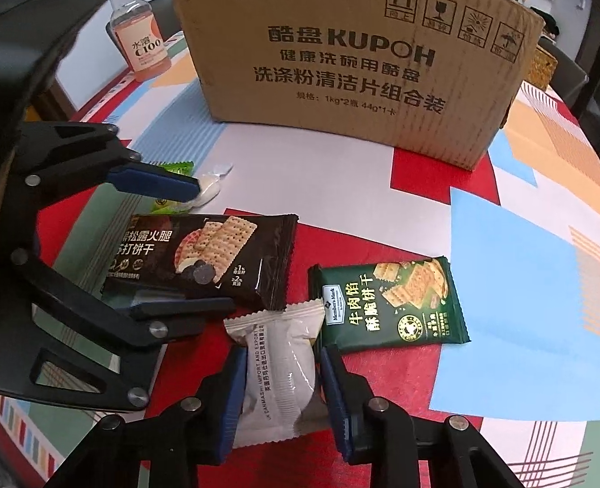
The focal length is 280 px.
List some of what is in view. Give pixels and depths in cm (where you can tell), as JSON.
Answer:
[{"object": "green pack", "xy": [391, 306], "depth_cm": 13.4}, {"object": "tablecloth", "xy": [526, 349]}, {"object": "clear candy", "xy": [213, 184]}, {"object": "cardboard box", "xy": [359, 58], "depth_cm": 14.3}, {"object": "white pack", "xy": [279, 367], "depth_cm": 10.3}, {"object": "small green sachet", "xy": [176, 168]}]

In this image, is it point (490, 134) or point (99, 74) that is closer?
point (490, 134)

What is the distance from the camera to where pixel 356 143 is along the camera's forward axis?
0.682ft

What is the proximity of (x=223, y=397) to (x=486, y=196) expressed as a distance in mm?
224

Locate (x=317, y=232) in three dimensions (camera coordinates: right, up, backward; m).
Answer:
(0.011, 0.007, -0.170)

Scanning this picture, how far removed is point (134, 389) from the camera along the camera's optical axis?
7.1 cm

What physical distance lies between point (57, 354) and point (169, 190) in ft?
0.362

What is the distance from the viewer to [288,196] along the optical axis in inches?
7.24

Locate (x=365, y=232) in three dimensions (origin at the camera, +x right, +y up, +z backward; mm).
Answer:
(41, 8, -168)

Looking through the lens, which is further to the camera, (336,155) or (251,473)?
(336,155)

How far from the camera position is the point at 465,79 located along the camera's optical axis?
127 millimetres

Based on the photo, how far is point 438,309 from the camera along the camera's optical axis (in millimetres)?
133

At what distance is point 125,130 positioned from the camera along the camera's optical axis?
250 mm

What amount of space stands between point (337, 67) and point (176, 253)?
0.506 feet

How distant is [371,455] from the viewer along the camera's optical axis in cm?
5.9

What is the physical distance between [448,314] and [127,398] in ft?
0.507

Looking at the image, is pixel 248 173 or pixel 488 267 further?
pixel 248 173

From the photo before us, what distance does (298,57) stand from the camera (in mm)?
154
